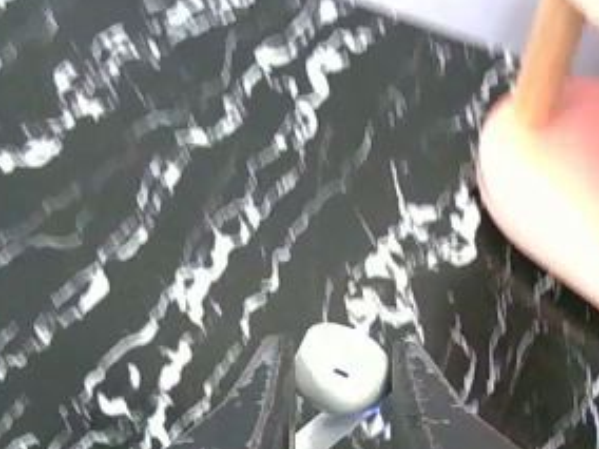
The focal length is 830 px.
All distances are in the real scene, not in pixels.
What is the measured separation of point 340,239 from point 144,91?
0.192m

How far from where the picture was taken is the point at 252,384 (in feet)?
0.394

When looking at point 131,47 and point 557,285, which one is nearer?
point 557,285

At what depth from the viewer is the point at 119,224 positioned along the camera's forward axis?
53.1 centimetres

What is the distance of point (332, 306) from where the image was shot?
0.495 metres

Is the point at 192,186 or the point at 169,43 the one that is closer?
the point at 192,186

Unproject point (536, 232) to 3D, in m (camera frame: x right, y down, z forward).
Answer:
(0.146, 0.005, 0.500)

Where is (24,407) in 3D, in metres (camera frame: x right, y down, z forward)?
(-0.147, 0.099, 0.450)

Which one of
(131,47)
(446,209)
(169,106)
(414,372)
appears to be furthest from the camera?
(131,47)

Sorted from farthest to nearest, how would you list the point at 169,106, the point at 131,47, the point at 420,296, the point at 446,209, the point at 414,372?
the point at 131,47, the point at 169,106, the point at 446,209, the point at 420,296, the point at 414,372

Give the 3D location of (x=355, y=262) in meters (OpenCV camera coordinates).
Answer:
(0.035, 0.024, 0.517)

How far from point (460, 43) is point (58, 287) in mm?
365

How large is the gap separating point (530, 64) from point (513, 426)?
231 millimetres

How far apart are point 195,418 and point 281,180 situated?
0.591 feet

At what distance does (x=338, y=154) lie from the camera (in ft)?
1.888

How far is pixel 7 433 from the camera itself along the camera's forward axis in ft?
1.443

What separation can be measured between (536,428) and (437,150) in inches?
8.51

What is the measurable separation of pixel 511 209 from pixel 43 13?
1.303ft

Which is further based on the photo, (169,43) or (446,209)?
(169,43)

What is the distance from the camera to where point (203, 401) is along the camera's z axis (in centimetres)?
45.4

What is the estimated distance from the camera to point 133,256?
0.515 metres

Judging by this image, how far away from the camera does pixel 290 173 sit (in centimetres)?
56.4

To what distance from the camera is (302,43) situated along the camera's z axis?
0.652 m
